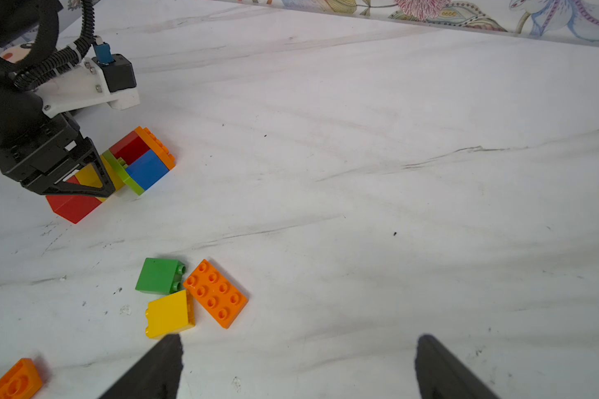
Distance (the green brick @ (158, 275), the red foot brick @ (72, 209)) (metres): 0.15
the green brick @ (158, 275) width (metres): 0.04
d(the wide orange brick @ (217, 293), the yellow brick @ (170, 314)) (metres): 0.05
